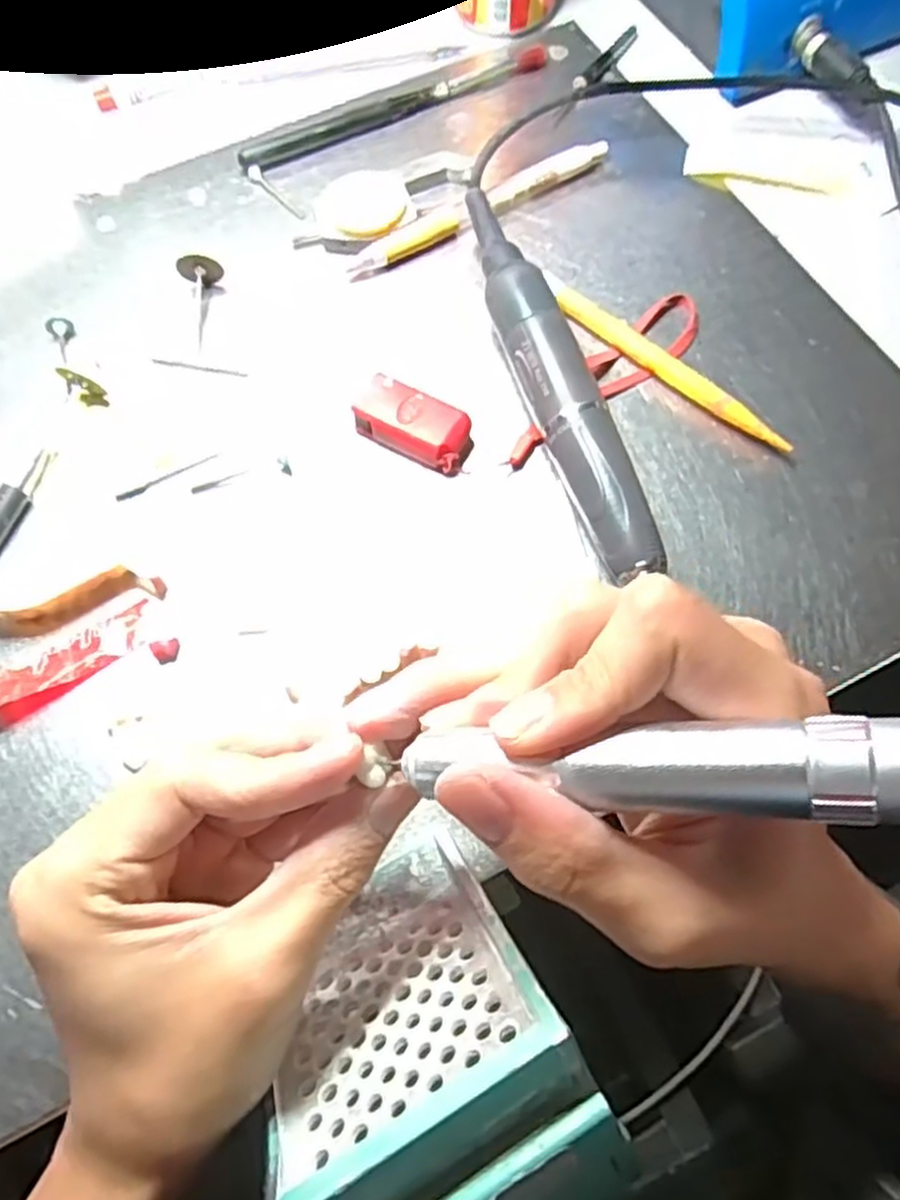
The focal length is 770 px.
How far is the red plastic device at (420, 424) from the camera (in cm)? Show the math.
Edges: (357, 397), (470, 452)
Physical span parallel to the image plane: about 4.9 cm
Apparent span = sqrt((470 - 357)^2 + (452 - 397)^2) = 126 px
Distance from the camera = focal length * physical span / apparent span = 770 * 4.9 / 126 = 29.9 cm
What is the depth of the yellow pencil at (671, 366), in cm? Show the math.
Edges: (550, 287), (791, 452)
Physical span parallel to the image plane: about 11.9 cm
Apparent span = sqrt((791 - 550)^2 + (452 - 287)^2) = 292 px
Distance from the camera = focal length * physical span / apparent span = 770 * 11.9 / 292 = 31.4 cm
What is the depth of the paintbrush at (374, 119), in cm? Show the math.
Edges: (238, 163), (546, 47)
Physical span parallel to the image plane: about 16.5 cm
Apparent span = sqrt((546 - 238)^2 + (163 - 47)^2) = 329 px
Distance from the camera = focal length * physical span / apparent span = 770 * 16.5 / 329 = 38.6 cm
